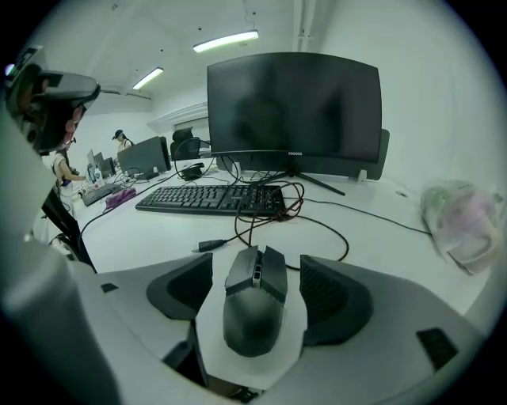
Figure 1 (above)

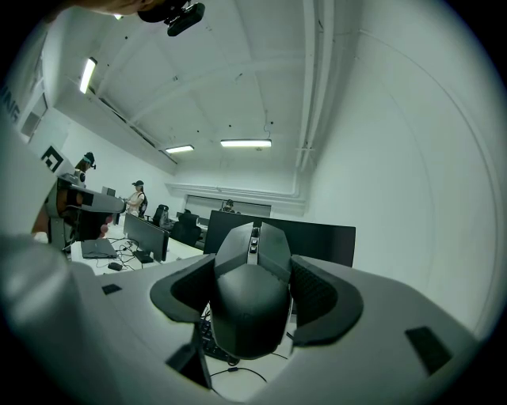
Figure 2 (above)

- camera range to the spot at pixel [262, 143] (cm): 242
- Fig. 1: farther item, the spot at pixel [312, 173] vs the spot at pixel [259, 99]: spot at pixel [312, 173]
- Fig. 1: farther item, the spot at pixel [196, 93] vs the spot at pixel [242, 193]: spot at pixel [196, 93]
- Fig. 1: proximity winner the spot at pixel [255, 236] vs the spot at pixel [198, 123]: spot at pixel [255, 236]
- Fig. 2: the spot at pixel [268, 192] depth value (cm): 330
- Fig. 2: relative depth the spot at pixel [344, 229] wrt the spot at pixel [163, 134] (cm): -292
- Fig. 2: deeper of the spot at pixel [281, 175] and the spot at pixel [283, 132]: spot at pixel [281, 175]
